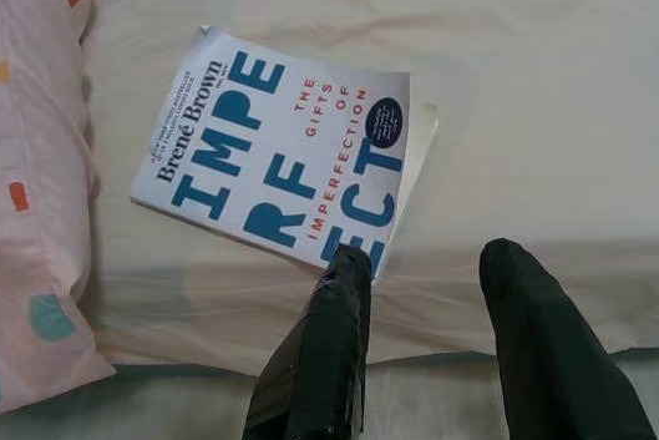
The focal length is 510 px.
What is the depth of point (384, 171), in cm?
35.3
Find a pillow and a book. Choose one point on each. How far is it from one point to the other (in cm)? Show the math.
Pillow: pixel (34, 347), depth ≈ 30.8 cm
Book: pixel (277, 152), depth ≈ 37.6 cm
Gap across the image ≈ 18.6 cm
Depth gap = 37.6 - 30.8 = 6.8 cm
Distance = √(gap across the image² + depth gap²) = √(18.6² + 6.8²) = 19.8 cm
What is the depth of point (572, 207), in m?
0.380
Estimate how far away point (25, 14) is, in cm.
33.4
